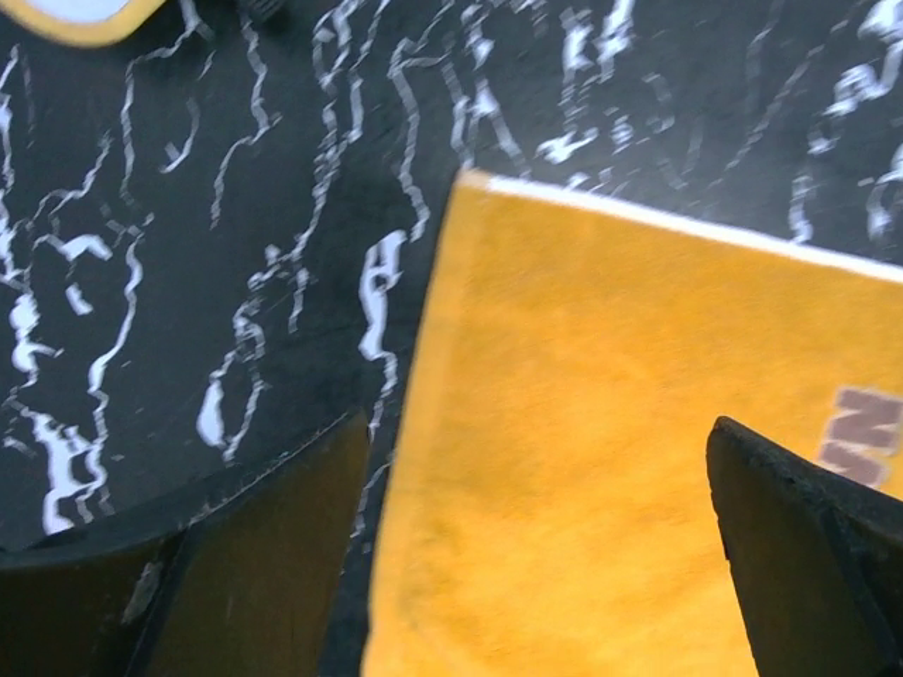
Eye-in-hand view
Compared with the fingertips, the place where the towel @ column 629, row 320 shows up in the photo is higher.
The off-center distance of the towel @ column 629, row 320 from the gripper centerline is 4 centimetres right.
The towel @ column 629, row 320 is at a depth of 26 centimetres.
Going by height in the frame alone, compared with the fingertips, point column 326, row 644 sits lower.
